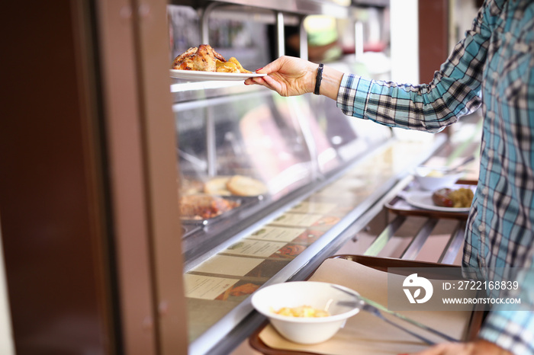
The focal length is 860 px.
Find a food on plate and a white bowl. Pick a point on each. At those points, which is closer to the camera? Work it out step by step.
Food on plate: pixel (207, 61), depth: about 172.8 cm
White bowl: pixel (304, 298), depth: about 155.9 cm
Comparison: 155.9 < 172.8
Answer: white bowl
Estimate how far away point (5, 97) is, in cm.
130.2
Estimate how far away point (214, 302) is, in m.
1.64
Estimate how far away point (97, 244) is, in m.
1.26
